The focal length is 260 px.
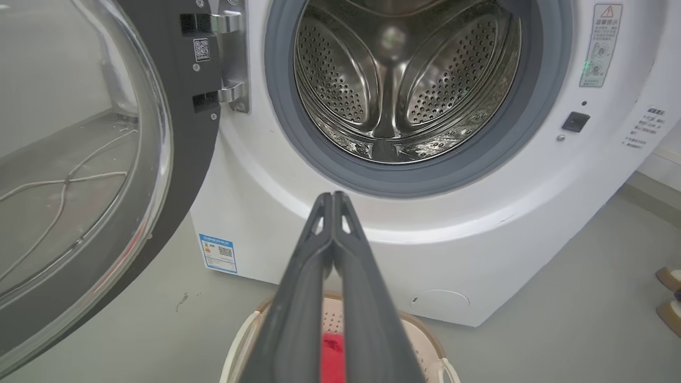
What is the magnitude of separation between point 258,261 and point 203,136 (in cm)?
30.9

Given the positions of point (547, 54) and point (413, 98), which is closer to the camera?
point (547, 54)

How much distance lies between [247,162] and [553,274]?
2.950ft

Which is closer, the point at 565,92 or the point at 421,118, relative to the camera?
the point at 565,92

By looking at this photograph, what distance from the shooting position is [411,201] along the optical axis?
40.8 cm

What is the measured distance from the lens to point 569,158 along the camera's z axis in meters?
0.325

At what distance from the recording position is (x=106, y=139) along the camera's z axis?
227mm

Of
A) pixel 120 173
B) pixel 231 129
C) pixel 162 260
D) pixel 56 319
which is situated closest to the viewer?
pixel 56 319

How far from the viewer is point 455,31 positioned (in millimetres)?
606

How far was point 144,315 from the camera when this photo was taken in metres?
0.509

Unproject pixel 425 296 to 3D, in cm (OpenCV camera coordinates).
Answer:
(17.4, 22.2, 51.7)

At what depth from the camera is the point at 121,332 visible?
0.478 metres

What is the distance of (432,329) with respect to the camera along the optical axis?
1.868 ft

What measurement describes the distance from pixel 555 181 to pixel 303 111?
35.8 centimetres

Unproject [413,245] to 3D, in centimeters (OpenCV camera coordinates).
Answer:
(12.4, 10.0, 43.3)

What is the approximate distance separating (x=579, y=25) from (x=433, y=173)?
22.7 cm

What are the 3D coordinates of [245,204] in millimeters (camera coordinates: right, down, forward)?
(-154, 32, 435)

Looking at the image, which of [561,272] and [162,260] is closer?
[162,260]

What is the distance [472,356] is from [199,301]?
0.582m

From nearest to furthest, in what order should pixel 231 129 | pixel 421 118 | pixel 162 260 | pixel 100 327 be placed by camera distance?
pixel 231 129
pixel 100 327
pixel 162 260
pixel 421 118

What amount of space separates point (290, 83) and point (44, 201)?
10.50 inches

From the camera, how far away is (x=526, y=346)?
0.567 m

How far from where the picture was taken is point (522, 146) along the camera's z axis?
33.5 cm
